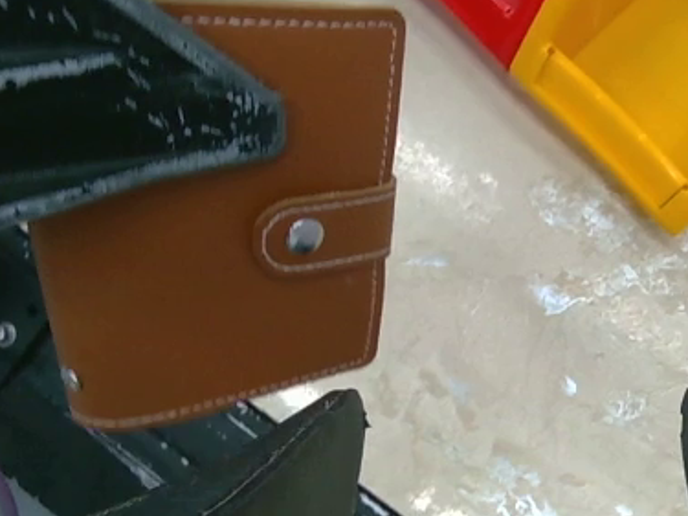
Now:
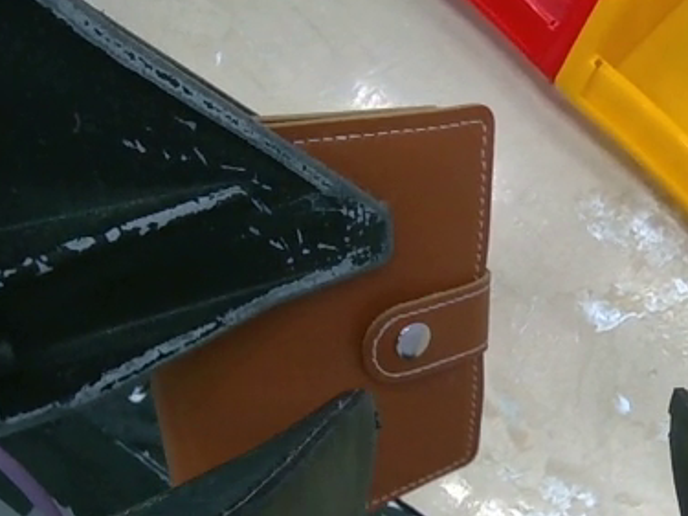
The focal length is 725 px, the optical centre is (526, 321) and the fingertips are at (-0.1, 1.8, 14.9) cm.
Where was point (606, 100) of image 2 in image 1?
[558, 87]
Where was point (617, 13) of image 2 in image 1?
[569, 3]
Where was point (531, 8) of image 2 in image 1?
out of view
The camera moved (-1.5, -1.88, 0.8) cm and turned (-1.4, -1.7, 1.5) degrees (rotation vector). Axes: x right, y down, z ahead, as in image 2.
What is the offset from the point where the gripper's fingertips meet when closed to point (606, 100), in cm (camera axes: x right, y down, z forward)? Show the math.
Same point in image 1: (558, 87)
Lens distortion: small
Without the rotation = (558, 87) rotated by (1.4, 1.7, -1.5) degrees = (574, 66)
Disparity in y = 66 − 100 = -34 px
Pixels from centre = 66 − 321 = -255 px
Depth = (focal length × move down − pixels from centre × move ahead) ÷ disparity = (725 × (-1.88) − (-255) × 0.8) ÷ (-34) = (-1363 − (-204)) ÷ (-34) = -1159 ÷ (-34) = 34.1 cm
Right of the camera = (x − centre x) × depth ÷ focal length = (606 − 526) × 34.1 ÷ 725 = 3.8 cm
Down from the camera = (y − centre y) × depth ÷ focal length = (100 − 321) × 34.1 ÷ 725 = -10.4 cm
Offset = (right, down, depth) − fingertips = (3.8, -10.4, 34.1) − (-0.1, 1.8, 14.9) = (3.9, -12.2, 19.2) cm
Between the fingers? no
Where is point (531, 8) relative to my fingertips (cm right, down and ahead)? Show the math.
Same point in image 1: out of view, so can't triangulate
Estimated depth ≈ 33.8 cm
Right of the camera = (x − centre x) × depth ÷ focal length = (531 − 526) × 33.8 ÷ 725 = 0.2 cm
Down from the camera = (y − centre y) × depth ÷ focal length = (8 − 321) × 33.8 ÷ 725 = -14.6 cm
Offset = (right, down, depth) − fingertips = (0.2, -14.6, 33.8) − (-0.1, 1.8, 14.9) = (0.3, -16.4, 18.9) cm
Between the fingers? no
